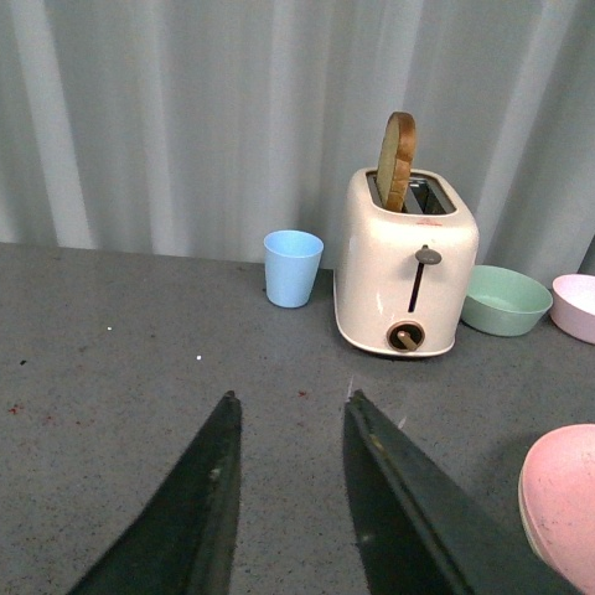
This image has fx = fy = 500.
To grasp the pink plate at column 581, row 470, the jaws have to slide right.
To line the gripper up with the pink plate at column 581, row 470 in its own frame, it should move 0.282 metres to the right and 0.264 metres down.
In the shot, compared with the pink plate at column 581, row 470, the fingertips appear higher.
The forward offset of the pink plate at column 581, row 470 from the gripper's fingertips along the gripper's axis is 0.215 metres.
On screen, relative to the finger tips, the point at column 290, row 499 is lower.
